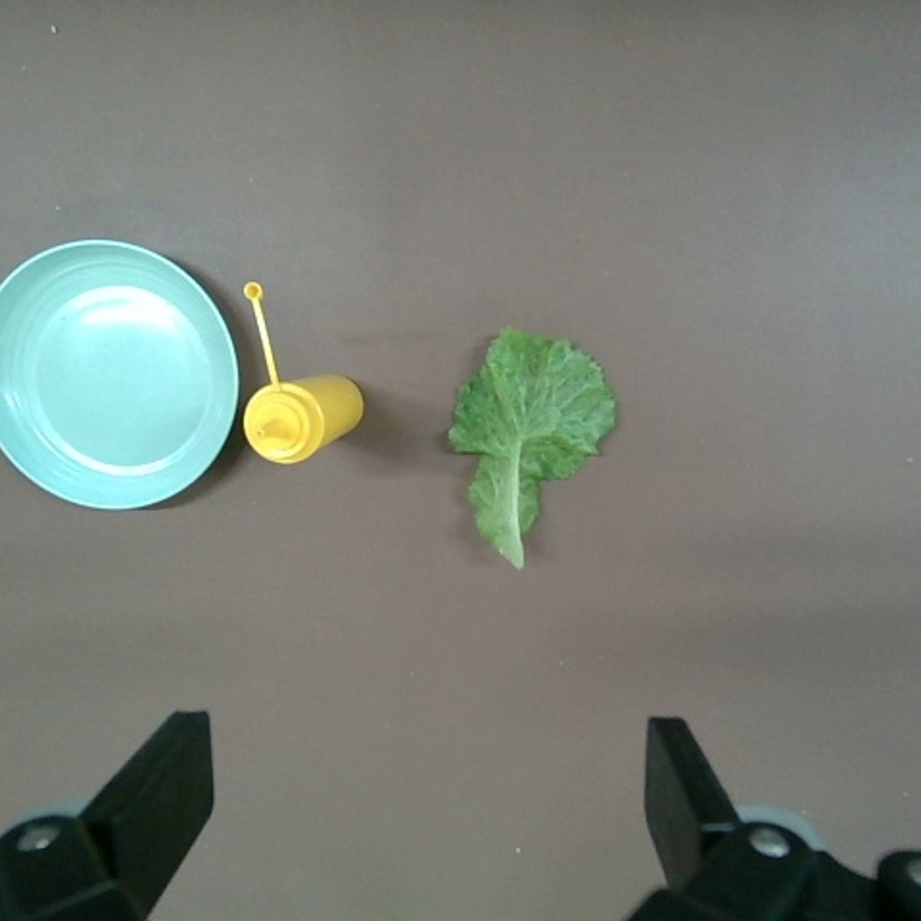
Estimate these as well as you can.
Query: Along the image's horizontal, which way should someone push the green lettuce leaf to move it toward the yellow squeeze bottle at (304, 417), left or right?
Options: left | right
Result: left
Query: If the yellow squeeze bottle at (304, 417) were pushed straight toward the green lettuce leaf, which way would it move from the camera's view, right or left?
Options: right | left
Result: right
